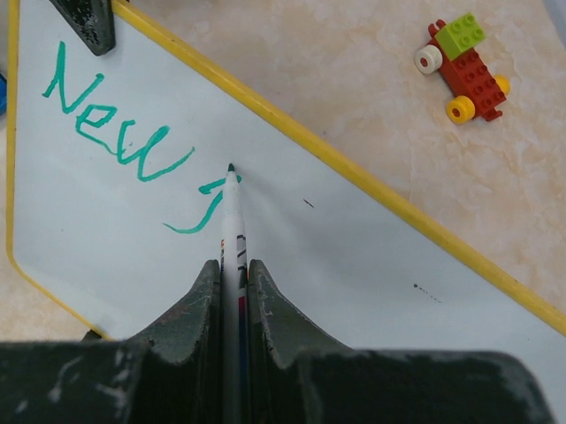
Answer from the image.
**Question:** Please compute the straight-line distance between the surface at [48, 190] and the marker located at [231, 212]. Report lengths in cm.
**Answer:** 16.4 cm or so.

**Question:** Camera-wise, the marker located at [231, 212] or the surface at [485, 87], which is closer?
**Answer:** That would be the marker located at [231, 212].

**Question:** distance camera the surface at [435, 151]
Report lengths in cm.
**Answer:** The depth is 42.9 cm.

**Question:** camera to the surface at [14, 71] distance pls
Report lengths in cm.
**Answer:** Somewhere near 19.9 cm.

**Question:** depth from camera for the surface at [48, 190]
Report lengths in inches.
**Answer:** I'd estimate 9.6 in.

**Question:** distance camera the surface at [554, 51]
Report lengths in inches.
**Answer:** It's roughly 18.3 in from the lens.

